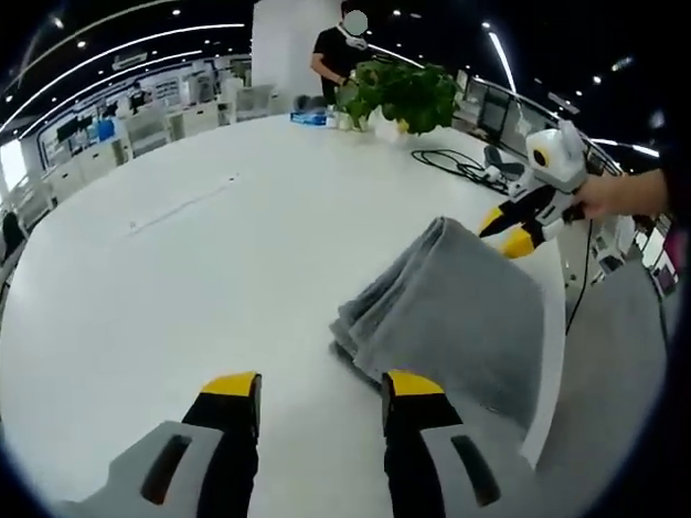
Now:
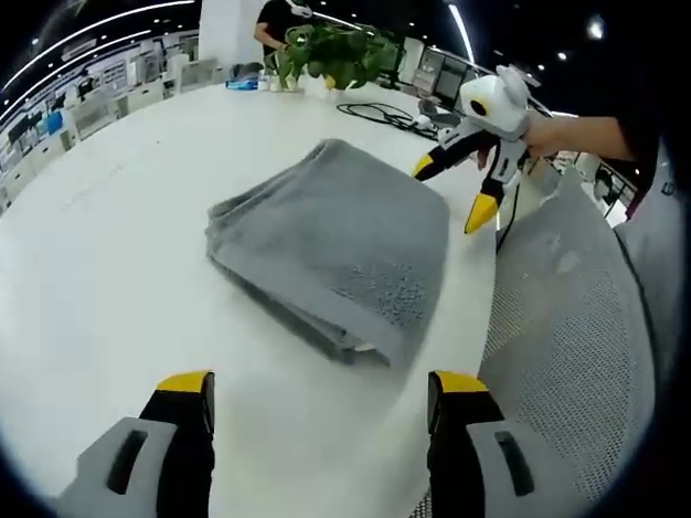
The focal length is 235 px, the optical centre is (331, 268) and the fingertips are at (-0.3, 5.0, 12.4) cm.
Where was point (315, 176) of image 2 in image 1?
[440, 265]
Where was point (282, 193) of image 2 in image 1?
[414, 288]
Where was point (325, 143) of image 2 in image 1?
[442, 225]
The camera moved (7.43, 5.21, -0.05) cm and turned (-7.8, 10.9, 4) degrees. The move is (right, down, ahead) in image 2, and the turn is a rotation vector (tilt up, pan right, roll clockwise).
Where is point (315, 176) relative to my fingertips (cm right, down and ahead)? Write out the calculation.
Same point in image 1: (440, 265)
Lens distortion: too large to triangulate
Depth: about 20.6 cm
Right of the camera: about -1.6 cm
Down from the camera: about -8.6 cm
From the fingertips = (right, down, depth) - fingertips = (-1.6, -8.6, 20.6) - (-0.3, 5.0, 12.4) = (-1.3, -13.6, 8.2) cm
Would closing now pinch that exact spot? no
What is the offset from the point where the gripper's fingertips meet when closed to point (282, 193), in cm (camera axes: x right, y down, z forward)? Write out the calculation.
Same point in image 1: (414, 288)
Lens distortion: too large to triangulate
Depth: about 18.9 cm
Right of the camera: about -4.2 cm
Down from the camera: about -6.3 cm
From the fingertips = (right, down, depth) - fingertips = (-4.2, -6.3, 18.9) - (-0.3, 5.0, 12.4) = (-3.9, -11.3, 6.5) cm
Would closing now pinch that exact spot? no
